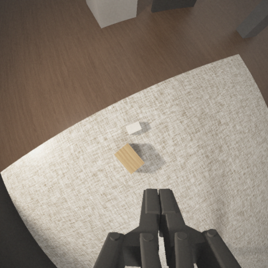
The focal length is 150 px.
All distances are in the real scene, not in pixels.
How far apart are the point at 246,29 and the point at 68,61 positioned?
6.471ft

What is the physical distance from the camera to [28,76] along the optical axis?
1137 millimetres

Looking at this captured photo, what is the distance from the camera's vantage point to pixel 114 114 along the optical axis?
1.382 ft

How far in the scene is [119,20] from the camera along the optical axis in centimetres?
119.1

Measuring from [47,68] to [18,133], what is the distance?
0.63 m

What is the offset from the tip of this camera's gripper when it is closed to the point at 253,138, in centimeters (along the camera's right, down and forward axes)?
(41.1, -3.5, 32.2)

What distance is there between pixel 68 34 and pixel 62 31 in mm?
98

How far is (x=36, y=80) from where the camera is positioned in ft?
3.73

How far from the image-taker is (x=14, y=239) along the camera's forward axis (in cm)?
32.1

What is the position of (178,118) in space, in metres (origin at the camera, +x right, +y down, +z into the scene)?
(0.128, -0.046, 0.425)

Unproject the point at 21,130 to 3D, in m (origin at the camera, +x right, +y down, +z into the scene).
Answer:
(-1.002, -0.027, 1.092)

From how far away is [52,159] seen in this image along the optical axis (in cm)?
40.5

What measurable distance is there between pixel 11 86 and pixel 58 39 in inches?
26.23

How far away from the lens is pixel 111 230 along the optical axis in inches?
15.37

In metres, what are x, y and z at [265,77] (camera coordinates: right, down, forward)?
(1.524, -0.669, 1.209)

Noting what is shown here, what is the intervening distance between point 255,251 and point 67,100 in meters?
1.55

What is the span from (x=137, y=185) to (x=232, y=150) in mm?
326

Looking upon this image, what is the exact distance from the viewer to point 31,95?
1.12 meters

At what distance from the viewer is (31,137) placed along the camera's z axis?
1091 mm

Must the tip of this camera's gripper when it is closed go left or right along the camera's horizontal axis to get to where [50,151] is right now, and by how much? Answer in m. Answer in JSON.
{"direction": "left", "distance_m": 0.266}
